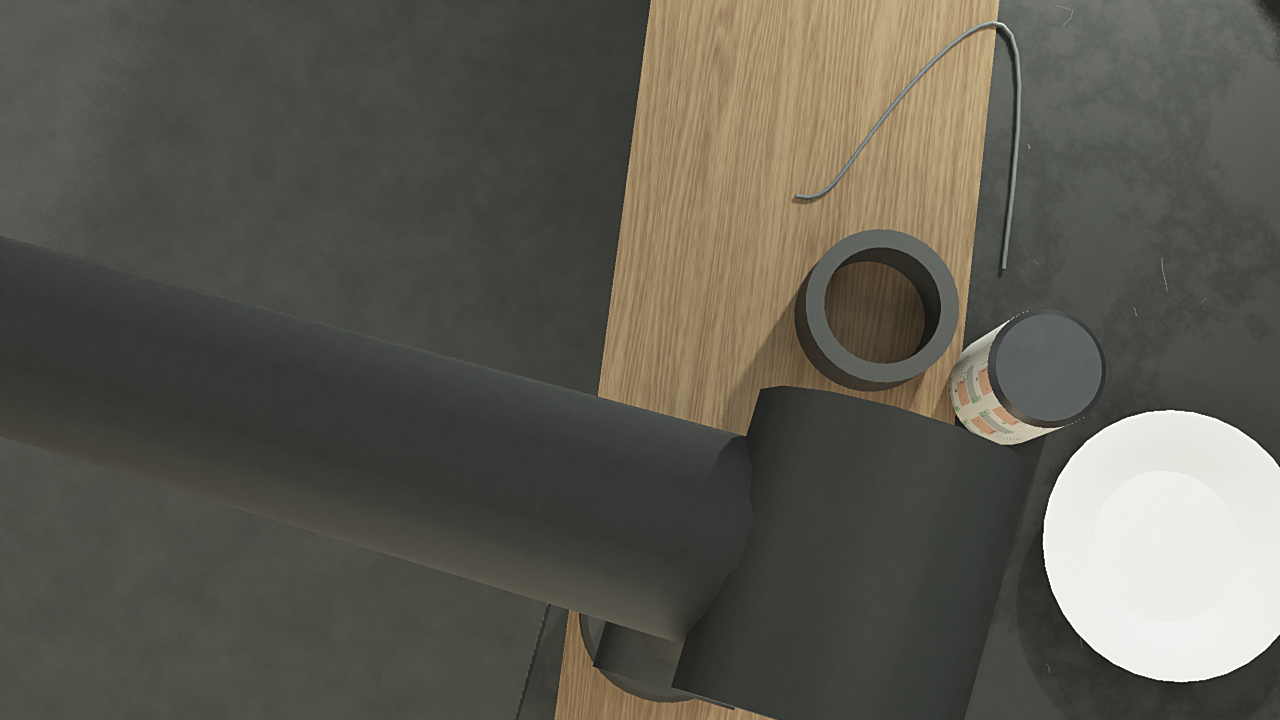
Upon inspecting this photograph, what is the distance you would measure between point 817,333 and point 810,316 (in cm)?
1.2

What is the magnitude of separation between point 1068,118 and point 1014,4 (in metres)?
0.087

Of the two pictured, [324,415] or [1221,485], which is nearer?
[324,415]

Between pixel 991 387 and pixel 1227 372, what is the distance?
0.219m

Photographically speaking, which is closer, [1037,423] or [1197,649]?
[1037,423]

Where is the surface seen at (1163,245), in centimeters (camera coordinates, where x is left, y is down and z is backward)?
(-35.5, -7.8, -132.7)

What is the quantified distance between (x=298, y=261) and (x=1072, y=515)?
106.7cm

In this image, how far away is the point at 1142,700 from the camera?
1.281 m

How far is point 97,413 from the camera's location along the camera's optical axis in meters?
0.615

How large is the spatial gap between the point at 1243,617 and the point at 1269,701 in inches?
2.34

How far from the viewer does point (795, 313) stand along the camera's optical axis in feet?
4.251

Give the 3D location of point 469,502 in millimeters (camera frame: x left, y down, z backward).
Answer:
(50, 42, -576)

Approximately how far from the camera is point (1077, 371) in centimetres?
119.5

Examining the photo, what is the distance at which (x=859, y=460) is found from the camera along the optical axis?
1.770 ft

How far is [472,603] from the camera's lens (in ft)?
6.772

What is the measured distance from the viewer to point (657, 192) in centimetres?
130.5

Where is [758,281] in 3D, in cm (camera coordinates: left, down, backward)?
(-7.9, -5.2, -130.1)

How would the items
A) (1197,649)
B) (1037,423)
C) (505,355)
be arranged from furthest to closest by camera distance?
(505,355) > (1197,649) > (1037,423)

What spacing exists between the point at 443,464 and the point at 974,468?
155mm

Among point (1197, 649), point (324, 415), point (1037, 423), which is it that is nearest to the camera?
point (324, 415)

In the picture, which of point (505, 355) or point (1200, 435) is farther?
point (505, 355)

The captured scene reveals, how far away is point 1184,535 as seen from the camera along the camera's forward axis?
4.249 feet

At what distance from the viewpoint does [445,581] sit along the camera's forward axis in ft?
6.776
